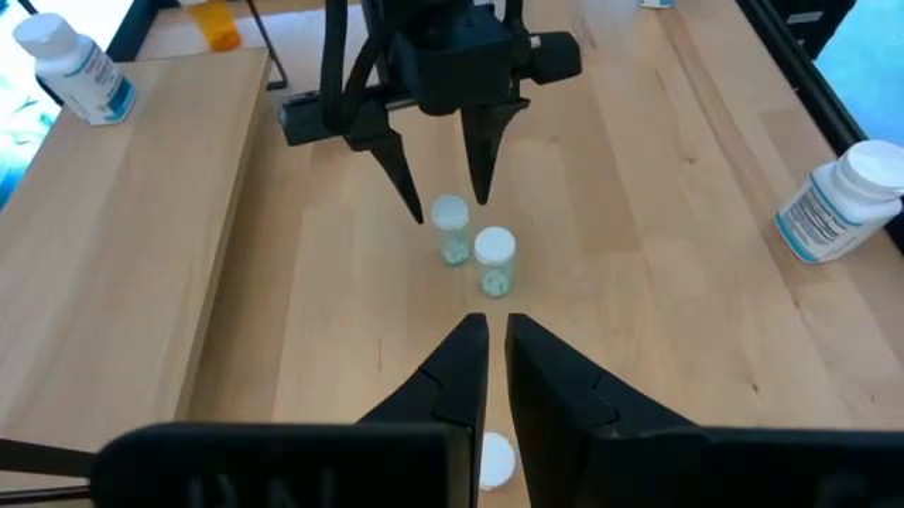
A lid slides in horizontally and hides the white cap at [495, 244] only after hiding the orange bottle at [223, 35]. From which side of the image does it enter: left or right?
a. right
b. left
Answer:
b
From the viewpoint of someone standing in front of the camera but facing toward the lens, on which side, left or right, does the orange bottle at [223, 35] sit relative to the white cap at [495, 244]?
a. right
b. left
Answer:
a
